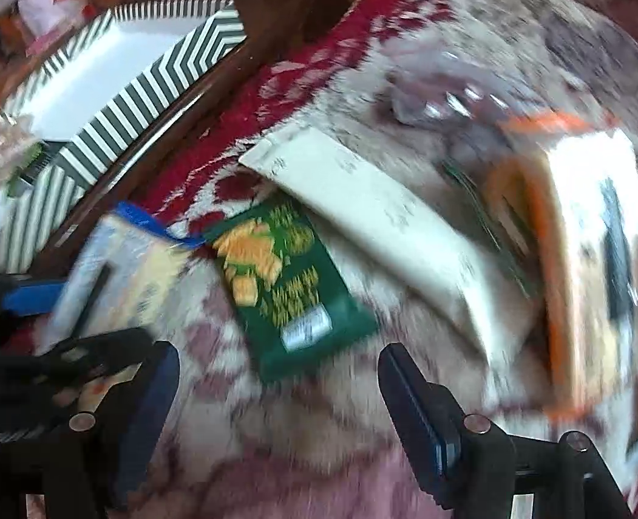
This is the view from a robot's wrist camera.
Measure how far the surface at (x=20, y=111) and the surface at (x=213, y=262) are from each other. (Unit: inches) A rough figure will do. 13 in
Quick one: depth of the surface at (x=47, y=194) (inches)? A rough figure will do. 7 in
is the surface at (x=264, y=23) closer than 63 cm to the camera Yep
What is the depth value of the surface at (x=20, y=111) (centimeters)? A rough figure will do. 29 cm
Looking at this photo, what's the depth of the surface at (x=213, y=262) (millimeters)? 189 mm
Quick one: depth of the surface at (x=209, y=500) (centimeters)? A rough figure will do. 13 cm
